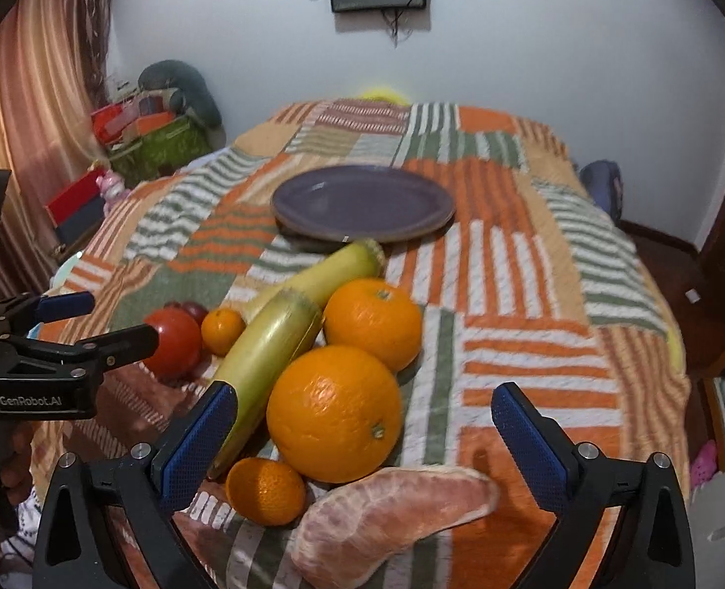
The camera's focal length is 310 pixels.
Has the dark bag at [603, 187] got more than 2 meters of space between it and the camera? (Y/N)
N
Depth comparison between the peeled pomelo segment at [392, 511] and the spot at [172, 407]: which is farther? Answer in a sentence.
Between the peeled pomelo segment at [392, 511] and the spot at [172, 407], the one lying at greater depth is the spot at [172, 407].
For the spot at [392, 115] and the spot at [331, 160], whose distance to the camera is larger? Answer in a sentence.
Comparing the spot at [392, 115] with the spot at [331, 160], the object at greater depth is the spot at [392, 115].
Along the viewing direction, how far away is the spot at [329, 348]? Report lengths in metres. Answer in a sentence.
The z-distance from the camera to the spot at [329, 348] is 0.143 meters.
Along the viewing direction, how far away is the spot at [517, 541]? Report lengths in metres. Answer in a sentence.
Along the camera's viewing axis, the spot at [517, 541] is 0.102 meters out.
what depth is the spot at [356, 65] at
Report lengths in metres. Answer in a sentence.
The distance between the lens and the spot at [356, 65] is 1.085 meters.
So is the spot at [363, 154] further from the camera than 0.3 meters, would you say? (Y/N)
Y
